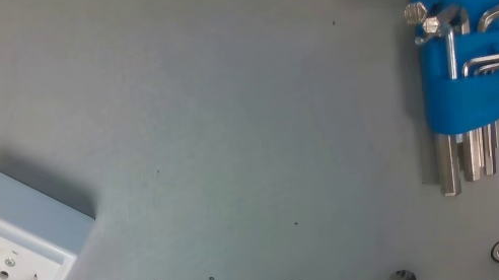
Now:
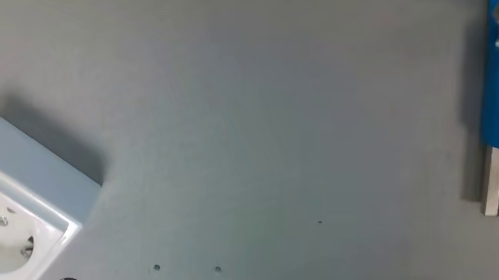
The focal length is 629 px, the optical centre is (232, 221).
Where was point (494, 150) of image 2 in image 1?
[440, 136]
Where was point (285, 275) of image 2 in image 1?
[274, 276]
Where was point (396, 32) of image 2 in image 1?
[331, 45]
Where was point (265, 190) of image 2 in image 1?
[241, 201]
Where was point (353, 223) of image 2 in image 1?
[327, 220]
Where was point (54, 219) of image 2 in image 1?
[51, 254]
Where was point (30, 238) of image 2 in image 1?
[35, 274]
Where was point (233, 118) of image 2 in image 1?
[200, 141]
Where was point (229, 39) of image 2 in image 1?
[184, 73]
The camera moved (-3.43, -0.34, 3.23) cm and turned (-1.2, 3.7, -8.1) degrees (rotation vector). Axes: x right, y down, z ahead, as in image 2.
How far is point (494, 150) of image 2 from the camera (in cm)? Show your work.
In image 1: (440, 136)
Lens distortion: small
With the camera's turn undone = (440, 136) rotated by (1.2, -3.7, 8.1) degrees = (407, 151)
Disparity in x = 407 - 494 = -87 px
Pixels from centre = 407 - 232 = 175 px
Depth = (focal length · move right - pixels from centre · move ahead) / disparity = (629 · (-3.43) - 175 · 3.23) / (-87) = (-2157.47 - 565.25) / (-87) = -2722.72 / (-87) = 31.3 cm
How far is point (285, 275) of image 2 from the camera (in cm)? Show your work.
In image 1: (274, 276)
Lens distortion: small
With the camera's turn undone = (274, 276) rotated by (1.2, -3.7, 8.1) degrees = (226, 265)
Disparity in x = 226 - 285 = -59 px
Pixels from centre = 226 - 232 = -6 px
Depth = (focal length · move right - pixels from centre · move ahead) / disparity = (629 · (-3.43) - (-6) · 3.23) / (-59) = (-2157.47 - (-19.38)) / (-59) = -2138.09 / (-59) = 36.2 cm
